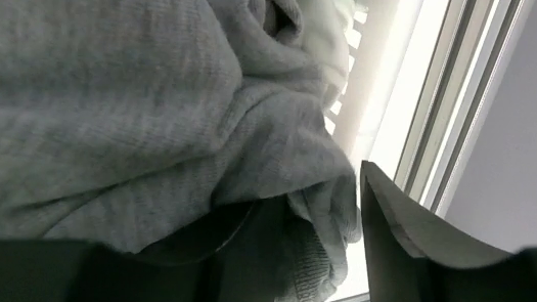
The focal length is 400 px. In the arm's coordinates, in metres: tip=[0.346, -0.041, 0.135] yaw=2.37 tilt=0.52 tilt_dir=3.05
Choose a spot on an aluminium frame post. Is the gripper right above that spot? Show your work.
Aluminium frame post: at (477, 76)
Where the gripper would land: (320, 169)
Gap right in the picture: about 0.170 m
Gap up in the picture: about -0.038 m (measured parallel to the ground, though from here the point appears above the landing spot)
Picture right, in the arm's axes = (cos(yaw), sin(yaw)) = (cos(2.37), sin(2.37)) = (-0.717, 0.697)
Picture up, in the arm's axes = (-sin(yaw), cos(yaw)) = (-0.697, -0.717)
Move = gap right * picture right + gap up * picture up = 0.170 * (-0.717, 0.697) + (-0.038) * (-0.697, -0.717) = (-0.095, 0.146) m
New position = tip + move = (0.346, -0.041) + (-0.095, 0.146) = (0.251, 0.105) m
Length of the move = sqrt((-0.095)^2 + 0.146^2) = 0.174 m
Lined up (within 0.02 m)? 0.174 >= 0.02, so no
